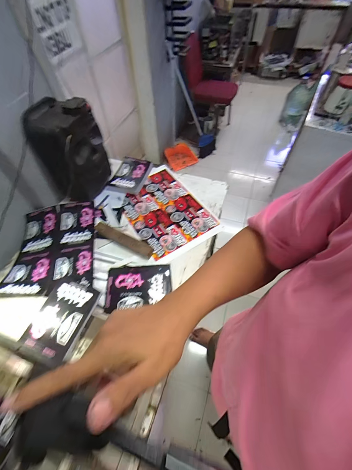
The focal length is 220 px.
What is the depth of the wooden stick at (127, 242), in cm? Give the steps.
Opposite edges: (95, 226), (152, 254)
Physical span: about 24.6 cm
Span in pixels = sqrt((152 - 95)^2 + (254 - 226)^2) = 64 px
Depth = focal length * physical span / span in pixels = 220 * 24.6 / 64 = 84.6 cm
